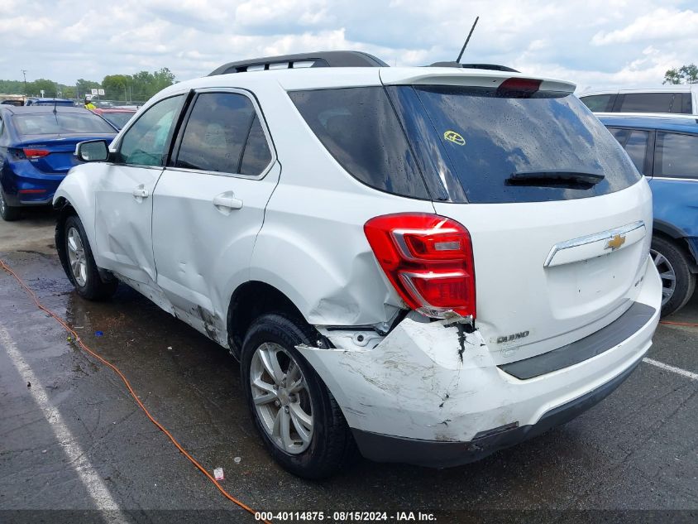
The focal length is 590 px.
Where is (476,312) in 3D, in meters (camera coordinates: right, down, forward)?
(0.46, 0.18, 2.13)

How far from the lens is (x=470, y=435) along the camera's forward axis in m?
2.12

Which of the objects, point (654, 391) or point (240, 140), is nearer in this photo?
point (240, 140)

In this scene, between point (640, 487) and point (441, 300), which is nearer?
point (441, 300)

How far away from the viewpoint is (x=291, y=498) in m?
2.64

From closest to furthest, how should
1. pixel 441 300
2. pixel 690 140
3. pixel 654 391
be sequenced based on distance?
pixel 441 300, pixel 654 391, pixel 690 140

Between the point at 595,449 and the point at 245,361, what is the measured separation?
6.17 feet

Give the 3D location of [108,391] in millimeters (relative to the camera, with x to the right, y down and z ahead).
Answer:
(-1471, 795, 3591)

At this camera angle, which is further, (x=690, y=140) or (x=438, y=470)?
(x=690, y=140)

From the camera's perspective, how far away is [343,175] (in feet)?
7.81

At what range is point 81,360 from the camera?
4.04m

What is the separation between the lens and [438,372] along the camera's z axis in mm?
2053

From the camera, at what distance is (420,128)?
7.41 feet

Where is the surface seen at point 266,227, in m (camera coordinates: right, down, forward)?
(-0.37, -0.16, 2.62)

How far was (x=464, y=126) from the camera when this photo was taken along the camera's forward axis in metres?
2.35

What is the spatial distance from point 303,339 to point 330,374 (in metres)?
0.22

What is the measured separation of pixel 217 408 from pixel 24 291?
3.16m

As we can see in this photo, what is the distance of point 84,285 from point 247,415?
2542 mm

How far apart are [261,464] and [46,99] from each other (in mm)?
17286

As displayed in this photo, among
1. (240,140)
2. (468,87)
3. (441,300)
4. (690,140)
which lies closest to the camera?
(441,300)

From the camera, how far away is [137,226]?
3808 mm

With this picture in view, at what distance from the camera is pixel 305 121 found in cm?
262

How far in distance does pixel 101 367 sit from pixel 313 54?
8.06 ft
